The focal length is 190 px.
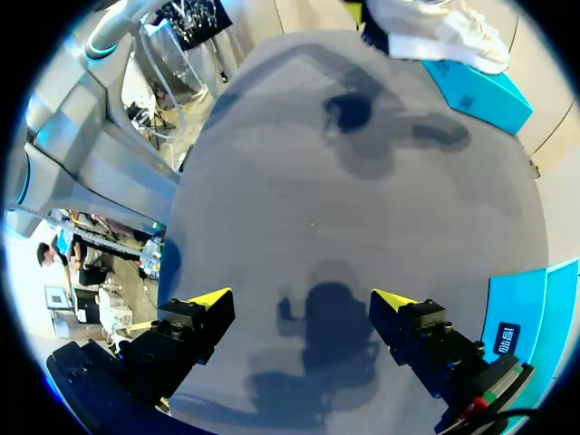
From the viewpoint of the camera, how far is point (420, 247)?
24.9 centimetres

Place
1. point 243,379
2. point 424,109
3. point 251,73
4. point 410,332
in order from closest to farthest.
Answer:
point 410,332 → point 243,379 → point 424,109 → point 251,73

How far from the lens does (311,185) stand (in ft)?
1.005

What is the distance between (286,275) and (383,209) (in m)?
0.178

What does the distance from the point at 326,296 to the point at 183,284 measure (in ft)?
0.863

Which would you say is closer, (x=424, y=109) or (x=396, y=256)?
(x=396, y=256)

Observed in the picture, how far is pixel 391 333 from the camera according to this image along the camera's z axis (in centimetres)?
8.3

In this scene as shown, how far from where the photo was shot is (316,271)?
0.878 ft

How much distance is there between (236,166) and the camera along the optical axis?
345 mm

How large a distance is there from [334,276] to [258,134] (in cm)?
31.0

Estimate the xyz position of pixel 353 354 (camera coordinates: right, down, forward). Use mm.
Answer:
(75, 193, 223)

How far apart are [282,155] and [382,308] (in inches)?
12.00

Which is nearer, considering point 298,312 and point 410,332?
point 410,332

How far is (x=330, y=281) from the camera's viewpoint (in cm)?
26.1

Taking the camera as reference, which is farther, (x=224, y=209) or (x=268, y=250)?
(x=224, y=209)

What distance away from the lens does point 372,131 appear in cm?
31.8

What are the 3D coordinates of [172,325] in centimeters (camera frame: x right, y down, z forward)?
(-5.7, 4.5, 6.0)

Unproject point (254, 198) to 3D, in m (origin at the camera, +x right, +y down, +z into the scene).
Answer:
(-0.082, -0.041, 0.318)

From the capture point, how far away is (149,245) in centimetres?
79.5

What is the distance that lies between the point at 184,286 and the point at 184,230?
111 mm

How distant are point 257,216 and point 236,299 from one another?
141mm

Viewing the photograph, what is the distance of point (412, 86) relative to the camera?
1.123 feet

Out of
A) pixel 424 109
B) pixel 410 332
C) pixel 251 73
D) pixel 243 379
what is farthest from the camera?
pixel 251 73
